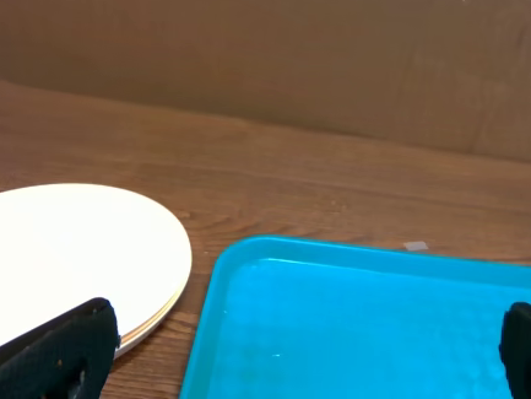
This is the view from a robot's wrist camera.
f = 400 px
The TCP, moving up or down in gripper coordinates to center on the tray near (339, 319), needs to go 16 cm down.
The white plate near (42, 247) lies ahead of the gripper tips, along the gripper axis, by 18 cm.
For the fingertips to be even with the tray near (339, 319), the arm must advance 16 cm.
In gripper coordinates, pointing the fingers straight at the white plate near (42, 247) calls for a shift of 20 cm to the left and 11 cm down.
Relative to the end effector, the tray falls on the right.
